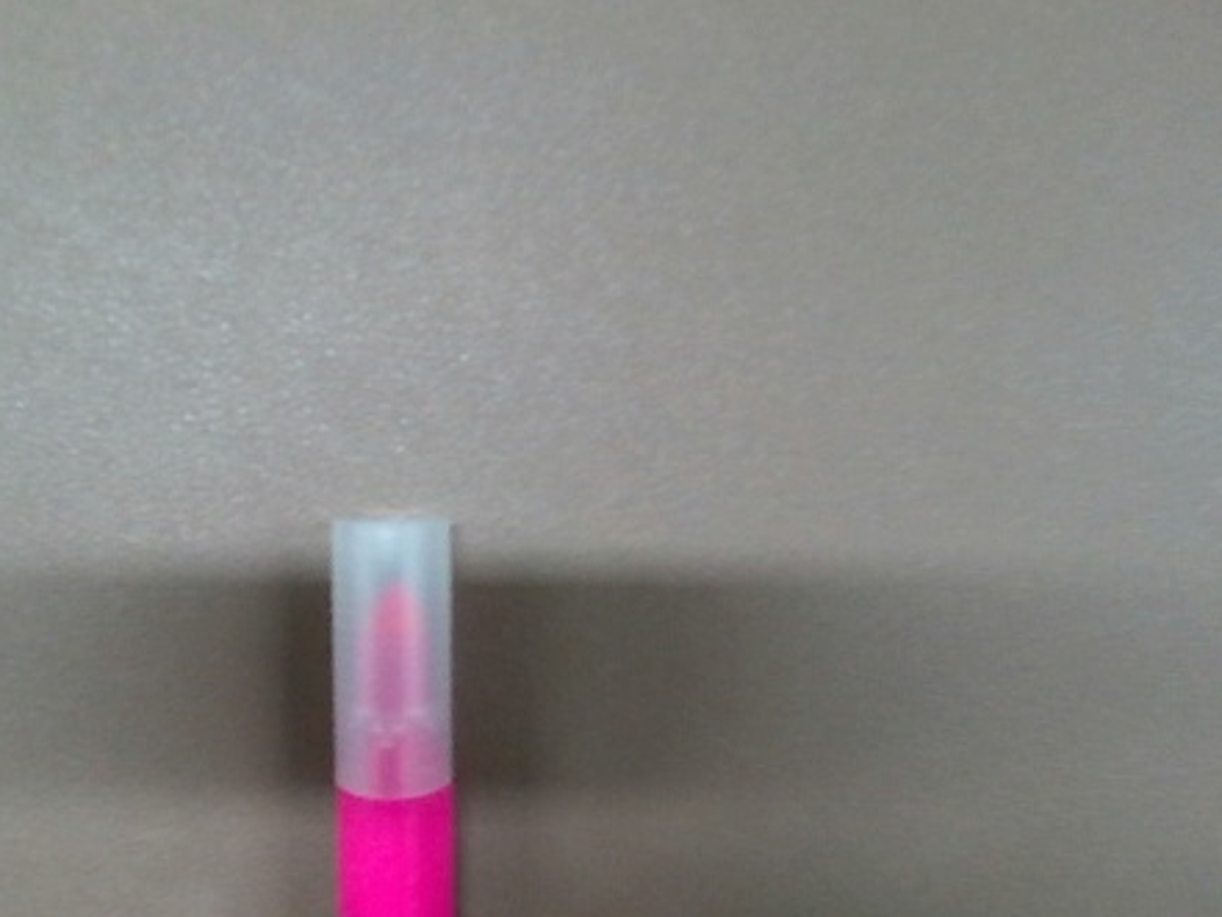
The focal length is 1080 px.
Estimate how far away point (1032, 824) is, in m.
0.147
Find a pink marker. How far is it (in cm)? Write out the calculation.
Position in the image: (392, 563)
Opposite edges: (339, 876), (456, 874)
Apparent size = √((456 − 339)² + (876 − 874)²) = 117 px
Actual size ≈ 1.5 cm
Depth = focal length × actual size ÷ apparent size = 1080 × 1.5 ÷ 117 = 13.8 cm
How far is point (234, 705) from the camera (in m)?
0.141
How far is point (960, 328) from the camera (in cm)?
14.1
